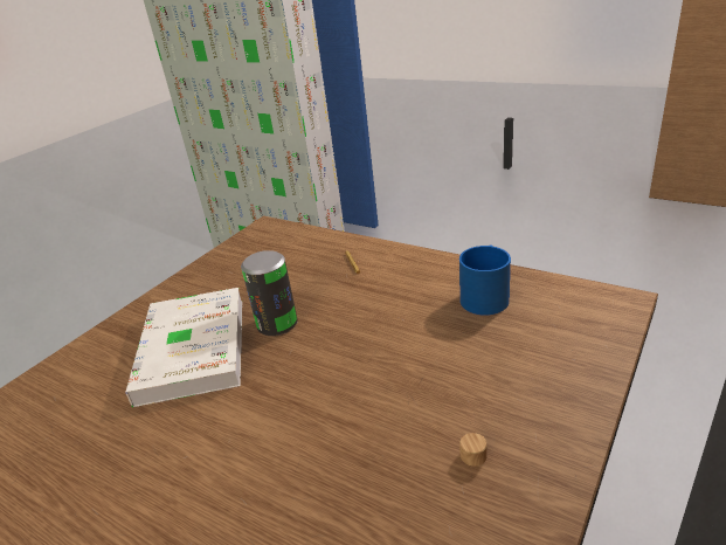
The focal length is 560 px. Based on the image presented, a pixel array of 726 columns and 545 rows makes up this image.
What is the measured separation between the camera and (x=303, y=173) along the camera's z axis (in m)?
2.237

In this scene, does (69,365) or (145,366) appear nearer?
(145,366)

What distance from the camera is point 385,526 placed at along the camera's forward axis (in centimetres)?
58.4

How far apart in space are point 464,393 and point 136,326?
56.1cm

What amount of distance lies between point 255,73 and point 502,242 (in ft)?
4.286

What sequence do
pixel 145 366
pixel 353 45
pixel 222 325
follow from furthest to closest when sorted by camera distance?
1. pixel 353 45
2. pixel 222 325
3. pixel 145 366

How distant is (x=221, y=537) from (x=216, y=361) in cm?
26.2

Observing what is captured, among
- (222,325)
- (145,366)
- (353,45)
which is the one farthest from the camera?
(353,45)

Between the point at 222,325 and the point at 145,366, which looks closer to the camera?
the point at 145,366

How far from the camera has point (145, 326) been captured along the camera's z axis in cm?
89.3

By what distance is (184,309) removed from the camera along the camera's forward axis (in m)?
0.924

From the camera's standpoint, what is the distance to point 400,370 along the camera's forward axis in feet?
2.576

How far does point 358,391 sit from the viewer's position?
759 millimetres

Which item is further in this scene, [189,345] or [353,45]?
[353,45]

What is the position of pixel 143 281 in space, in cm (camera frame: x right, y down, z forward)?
(-103.9, 4.1, 266.4)

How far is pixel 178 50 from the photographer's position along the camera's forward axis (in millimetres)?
2265

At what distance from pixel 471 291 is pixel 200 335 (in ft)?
1.373

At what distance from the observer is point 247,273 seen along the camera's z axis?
0.824 metres

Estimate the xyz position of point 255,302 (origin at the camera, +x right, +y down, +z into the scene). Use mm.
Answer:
(-162, 45, 850)

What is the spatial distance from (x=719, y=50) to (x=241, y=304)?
2418 millimetres

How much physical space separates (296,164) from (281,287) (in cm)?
146.7

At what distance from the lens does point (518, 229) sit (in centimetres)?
269.0

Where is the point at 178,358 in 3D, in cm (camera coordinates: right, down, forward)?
(-26.7, 12.4, 81.5)
